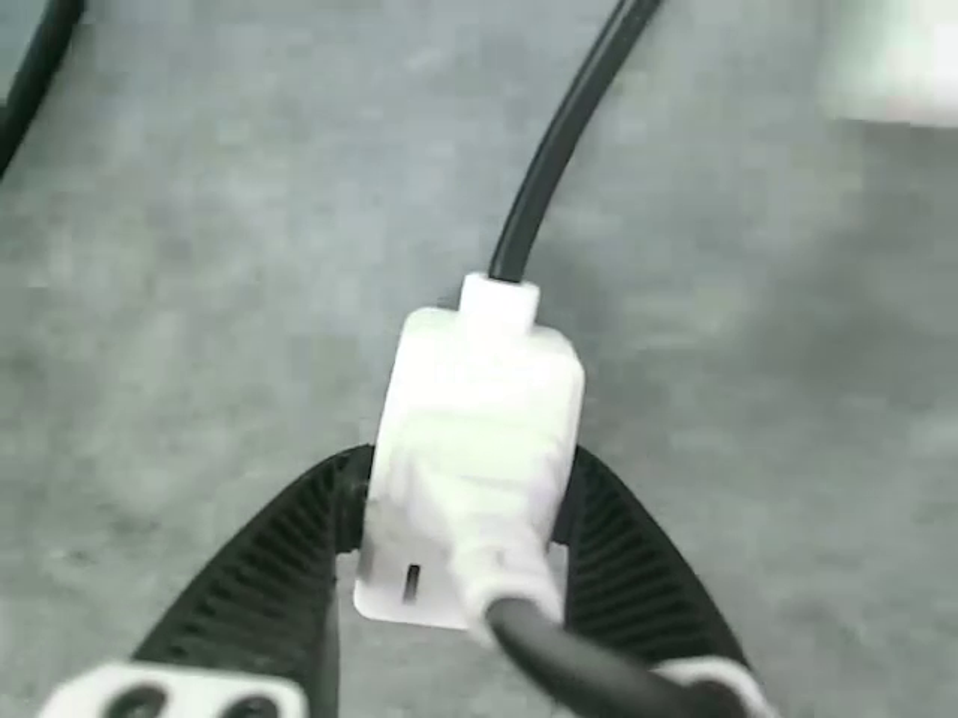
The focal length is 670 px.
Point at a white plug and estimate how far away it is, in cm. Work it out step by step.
Position in the image: (484, 397)
Endpoints: (378, 442), (571, 469)
Size in the image = sqrt((571 - 378)^2 + (469 - 442)^2) = 195 px
Physical size: about 3.1 cm
Distance from the camera = focal length * physical size / size in the image = 670 * 3.1 / 195 = 10.7 cm
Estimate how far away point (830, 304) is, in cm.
12.2
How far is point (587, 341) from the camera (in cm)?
12.5
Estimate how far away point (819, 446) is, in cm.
13.3
